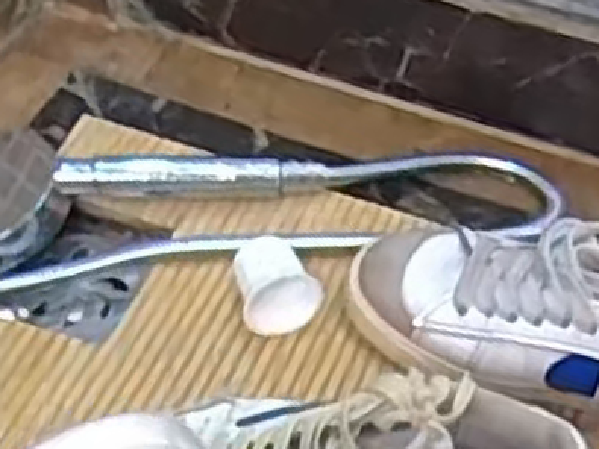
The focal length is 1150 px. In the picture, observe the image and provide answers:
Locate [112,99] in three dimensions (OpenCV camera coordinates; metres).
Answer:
(-0.134, -0.091, 0.844)

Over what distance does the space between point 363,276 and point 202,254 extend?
11.1 cm

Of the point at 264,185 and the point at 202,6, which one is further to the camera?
the point at 202,6

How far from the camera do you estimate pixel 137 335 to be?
2.218 feet

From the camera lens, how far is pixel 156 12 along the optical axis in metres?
0.90

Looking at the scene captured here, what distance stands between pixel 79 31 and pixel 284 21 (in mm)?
170

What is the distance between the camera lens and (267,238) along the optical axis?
28.31 inches

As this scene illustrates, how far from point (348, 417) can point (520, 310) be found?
0.418 feet

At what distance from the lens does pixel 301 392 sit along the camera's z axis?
2.246 ft

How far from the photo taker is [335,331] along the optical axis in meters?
0.69

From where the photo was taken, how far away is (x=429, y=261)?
68.2 centimetres

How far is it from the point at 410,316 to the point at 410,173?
0.17m

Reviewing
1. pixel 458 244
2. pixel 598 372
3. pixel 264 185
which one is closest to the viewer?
pixel 598 372

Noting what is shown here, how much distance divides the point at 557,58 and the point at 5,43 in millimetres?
423

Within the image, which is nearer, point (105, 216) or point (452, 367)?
point (452, 367)

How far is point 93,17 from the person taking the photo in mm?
909

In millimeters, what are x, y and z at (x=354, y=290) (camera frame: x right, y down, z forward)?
(32, 38, 668)

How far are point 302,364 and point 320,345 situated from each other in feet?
0.05

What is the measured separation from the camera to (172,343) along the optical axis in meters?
0.68

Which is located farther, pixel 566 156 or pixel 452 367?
pixel 566 156

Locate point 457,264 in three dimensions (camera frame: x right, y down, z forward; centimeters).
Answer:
(9.4, 2.4, 68.0)

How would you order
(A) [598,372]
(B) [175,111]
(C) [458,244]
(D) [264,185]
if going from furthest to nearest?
(B) [175,111] → (D) [264,185] → (C) [458,244] → (A) [598,372]

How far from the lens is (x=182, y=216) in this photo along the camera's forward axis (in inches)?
29.60
